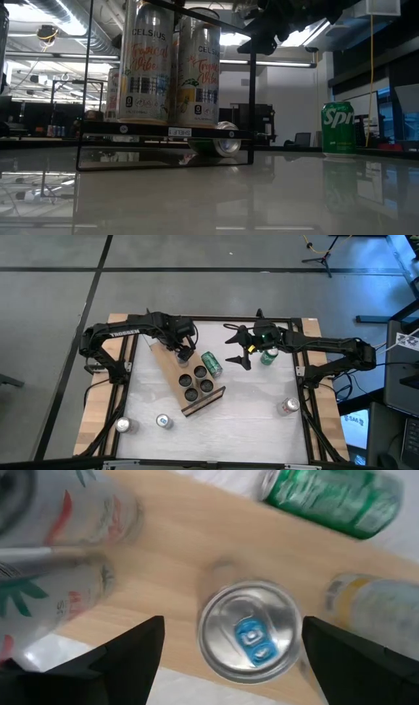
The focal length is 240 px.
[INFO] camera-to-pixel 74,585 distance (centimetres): 15.5
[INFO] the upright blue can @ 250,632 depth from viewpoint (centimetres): 10.9
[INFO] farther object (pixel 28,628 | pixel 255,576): pixel 255,576
